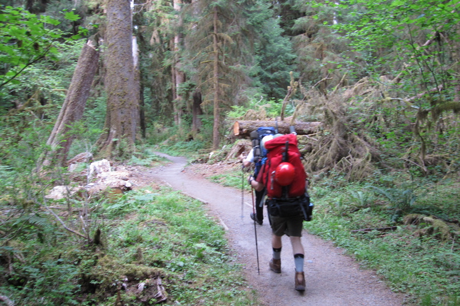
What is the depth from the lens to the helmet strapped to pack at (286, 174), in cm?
400.4
